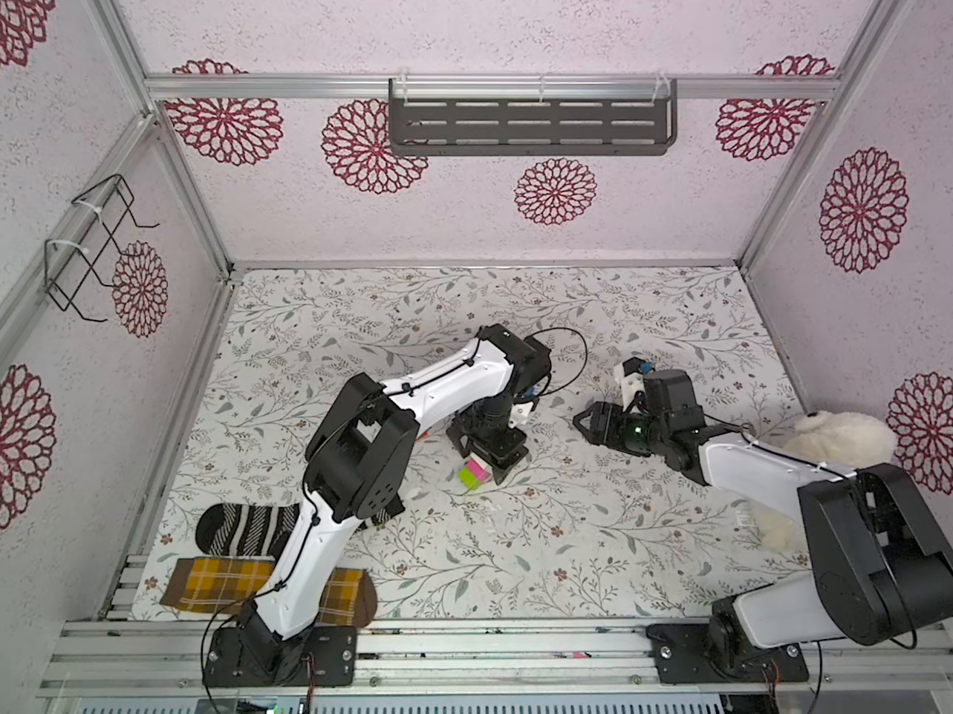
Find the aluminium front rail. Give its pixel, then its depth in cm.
(152, 659), 76.8 cm
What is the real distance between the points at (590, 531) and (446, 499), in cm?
23.5
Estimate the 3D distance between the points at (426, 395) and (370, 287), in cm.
65.1
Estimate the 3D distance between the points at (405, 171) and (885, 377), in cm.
91.1
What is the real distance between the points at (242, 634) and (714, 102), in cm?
110.1
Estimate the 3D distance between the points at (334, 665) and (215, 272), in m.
0.860
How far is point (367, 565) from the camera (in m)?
0.838
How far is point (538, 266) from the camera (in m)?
1.261
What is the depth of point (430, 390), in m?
0.600
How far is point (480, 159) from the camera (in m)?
1.092
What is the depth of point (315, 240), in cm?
123.2
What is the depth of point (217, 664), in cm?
74.8
